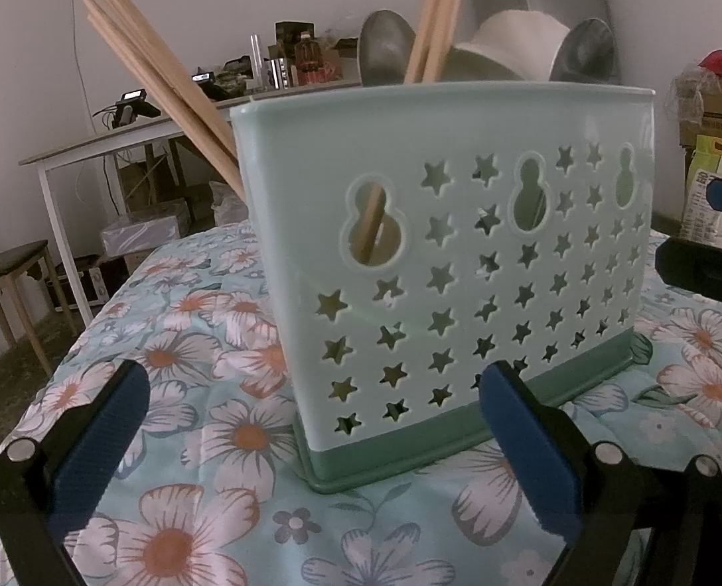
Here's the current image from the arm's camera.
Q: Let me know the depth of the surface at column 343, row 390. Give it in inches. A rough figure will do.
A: 5 inches
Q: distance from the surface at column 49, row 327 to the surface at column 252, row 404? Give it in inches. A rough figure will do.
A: 78 inches
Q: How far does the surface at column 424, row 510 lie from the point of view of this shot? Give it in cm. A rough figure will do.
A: 13 centimeters
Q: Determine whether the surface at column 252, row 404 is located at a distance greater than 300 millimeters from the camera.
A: no
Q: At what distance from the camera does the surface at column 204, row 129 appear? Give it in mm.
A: 128 millimeters
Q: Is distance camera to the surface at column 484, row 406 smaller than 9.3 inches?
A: yes
